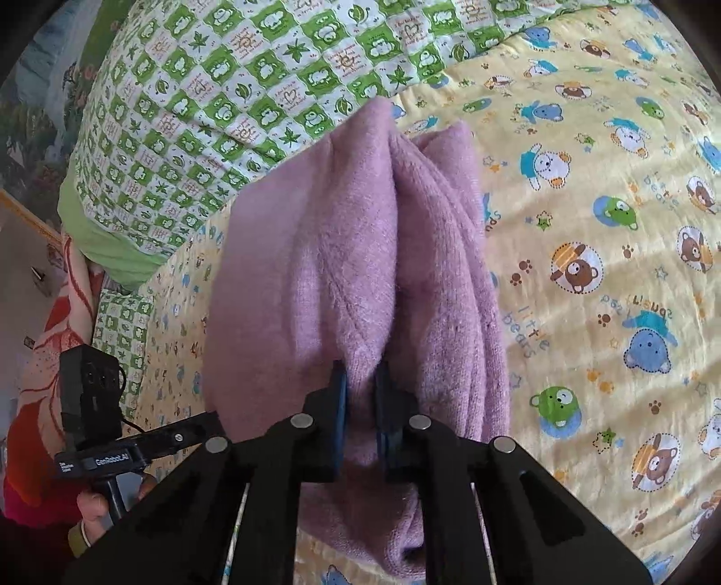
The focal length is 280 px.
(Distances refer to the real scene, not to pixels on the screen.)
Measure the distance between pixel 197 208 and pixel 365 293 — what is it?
0.452 metres

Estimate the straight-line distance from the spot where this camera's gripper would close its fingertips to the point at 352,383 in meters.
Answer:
0.021

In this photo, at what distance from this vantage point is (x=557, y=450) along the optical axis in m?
0.092

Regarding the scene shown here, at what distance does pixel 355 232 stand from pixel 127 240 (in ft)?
2.088

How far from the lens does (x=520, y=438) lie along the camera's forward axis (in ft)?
0.352

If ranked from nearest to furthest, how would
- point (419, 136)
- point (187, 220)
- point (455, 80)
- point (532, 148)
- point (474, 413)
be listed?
point (474, 413) < point (532, 148) < point (419, 136) < point (455, 80) < point (187, 220)

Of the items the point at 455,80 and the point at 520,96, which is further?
the point at 455,80

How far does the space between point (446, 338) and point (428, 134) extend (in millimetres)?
155

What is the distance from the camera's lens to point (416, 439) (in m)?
0.073

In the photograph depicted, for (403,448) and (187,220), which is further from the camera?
(187,220)

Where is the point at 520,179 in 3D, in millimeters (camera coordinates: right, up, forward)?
(103, 74, 142)

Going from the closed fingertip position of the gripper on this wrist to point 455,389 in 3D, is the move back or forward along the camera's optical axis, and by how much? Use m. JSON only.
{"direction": "back", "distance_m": 0.033}

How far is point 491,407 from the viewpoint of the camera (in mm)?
104

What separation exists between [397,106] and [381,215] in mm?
203

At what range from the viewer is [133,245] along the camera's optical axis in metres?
0.481

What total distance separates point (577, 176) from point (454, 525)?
18.3 centimetres

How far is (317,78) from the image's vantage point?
0.795ft

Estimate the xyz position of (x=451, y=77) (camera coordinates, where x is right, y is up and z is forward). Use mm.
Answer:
(96, 225, 206)

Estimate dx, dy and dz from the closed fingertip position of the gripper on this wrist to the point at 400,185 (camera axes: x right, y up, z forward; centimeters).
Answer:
(2.3, 9.9, 1.6)

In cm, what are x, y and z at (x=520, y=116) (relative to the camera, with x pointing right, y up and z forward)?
(12.1, 13.4, 14.8)

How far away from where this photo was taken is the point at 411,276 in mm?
126

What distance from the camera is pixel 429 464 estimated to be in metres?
0.062

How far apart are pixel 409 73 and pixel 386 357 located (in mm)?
295

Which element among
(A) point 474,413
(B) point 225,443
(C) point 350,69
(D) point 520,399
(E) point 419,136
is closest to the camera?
(B) point 225,443

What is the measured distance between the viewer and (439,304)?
111 millimetres

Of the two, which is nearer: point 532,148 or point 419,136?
point 532,148

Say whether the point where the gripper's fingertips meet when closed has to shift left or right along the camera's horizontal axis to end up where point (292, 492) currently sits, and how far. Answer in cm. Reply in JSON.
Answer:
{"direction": "left", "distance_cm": 1.7}
